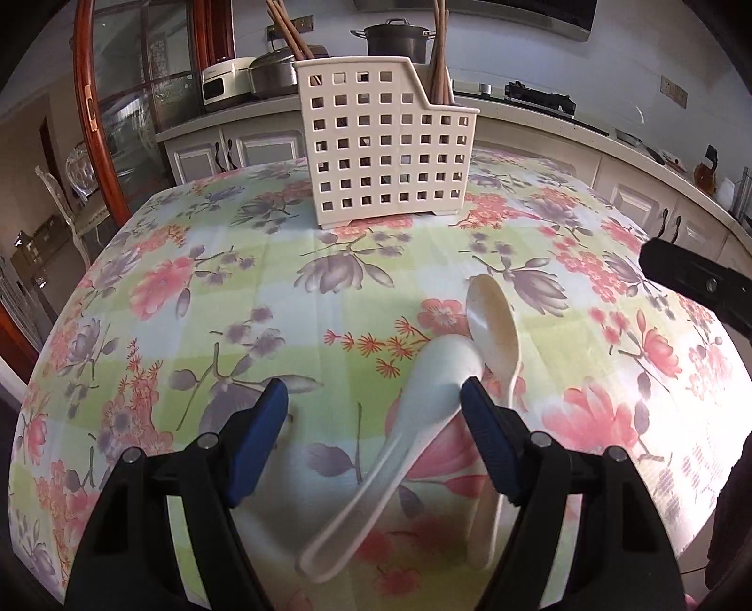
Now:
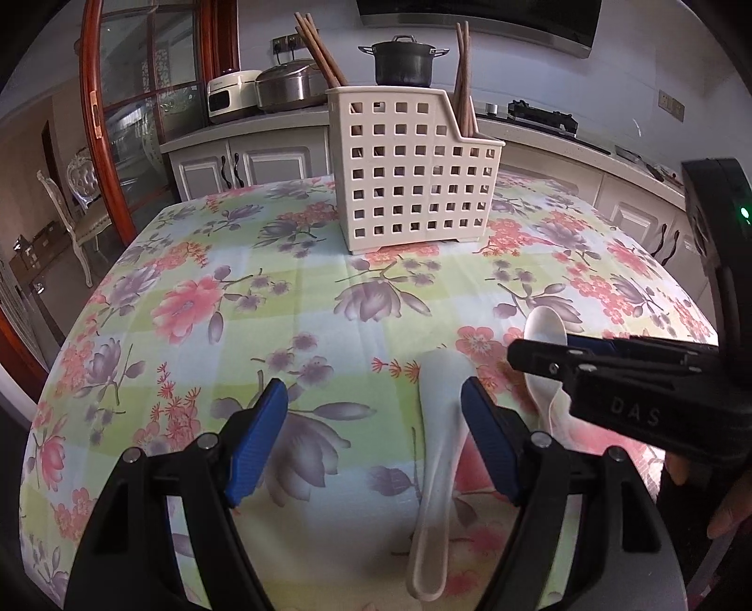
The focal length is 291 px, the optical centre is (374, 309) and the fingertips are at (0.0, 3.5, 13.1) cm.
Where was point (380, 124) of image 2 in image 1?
[342, 94]
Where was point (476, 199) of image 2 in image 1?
[451, 169]
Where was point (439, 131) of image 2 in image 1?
[405, 99]
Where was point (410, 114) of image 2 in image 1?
[373, 83]
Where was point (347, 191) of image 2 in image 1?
[311, 164]
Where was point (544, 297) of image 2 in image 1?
[524, 270]
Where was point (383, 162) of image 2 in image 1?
[347, 133]
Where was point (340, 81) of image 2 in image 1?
[308, 58]
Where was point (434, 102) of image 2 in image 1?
[398, 70]
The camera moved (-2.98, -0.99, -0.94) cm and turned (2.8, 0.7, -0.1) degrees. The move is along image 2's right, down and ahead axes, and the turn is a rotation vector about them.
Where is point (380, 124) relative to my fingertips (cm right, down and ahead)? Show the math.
In image 1: (342, 94)
Lens distortion: too large to triangulate
Depth ≈ 18.4 cm
Right of the camera ≈ 0.5 cm
Down from the camera ≈ -13.7 cm
Offset = (right, down, depth) - fingertips = (0.5, -13.7, 18.4) - (0.0, 3.5, 13.1) = (0.5, -17.2, 5.3) cm
Between the fingers? no
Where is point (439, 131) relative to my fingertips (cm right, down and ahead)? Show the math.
In image 1: (405, 99)
Lens distortion: too large to triangulate
Depth ≈ 19.8 cm
Right of the camera ≈ 5.2 cm
Down from the camera ≈ -14.3 cm
Offset = (right, down, depth) - fingertips = (5.2, -14.3, 19.8) - (0.0, 3.5, 13.1) = (5.2, -17.8, 6.7) cm
Between the fingers? no
